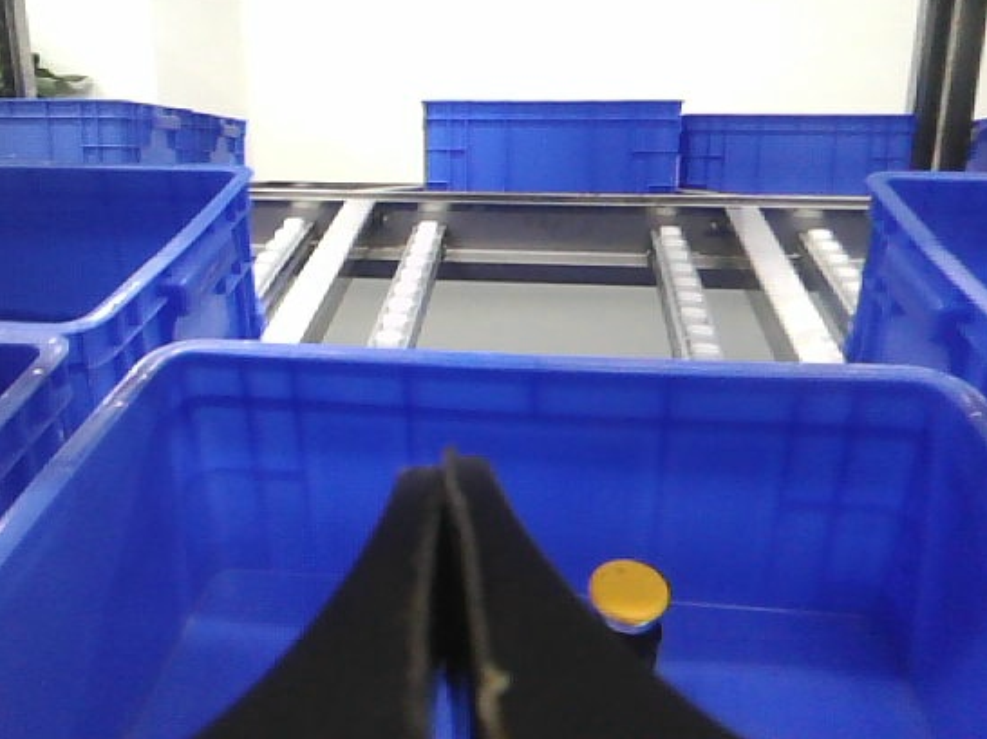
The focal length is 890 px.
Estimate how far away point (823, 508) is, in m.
0.487
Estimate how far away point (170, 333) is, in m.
0.630
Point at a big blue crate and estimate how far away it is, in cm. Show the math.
Location: (481, 145)
Opposite edges: (427, 147), (676, 147)
Apparent span = 676 − 427 = 249 px
Physical span ≈ 42.0 cm
Depth = focal length × physical span / apparent span = 890 × 42.0 / 249 = 150.1 cm
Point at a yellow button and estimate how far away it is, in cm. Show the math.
Location: (631, 595)
Opposite edges: (590, 593), (669, 593)
Apparent span = 669 − 590 = 79 px
Physical span ≈ 3.8 cm
Depth = focal length × physical span / apparent span = 890 × 3.8 / 79 = 42.8 cm
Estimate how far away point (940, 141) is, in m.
1.813
